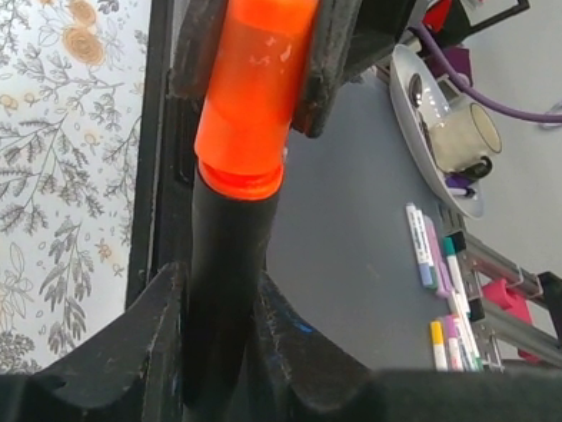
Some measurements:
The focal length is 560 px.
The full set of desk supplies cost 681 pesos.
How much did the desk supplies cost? The desk supplies cost 681 pesos.
is the orange cap at (256, 90) further away than 5 centimetres from cam yep
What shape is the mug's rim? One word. Round
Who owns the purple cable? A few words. Can't tell from the photo
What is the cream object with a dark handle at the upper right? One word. Mug
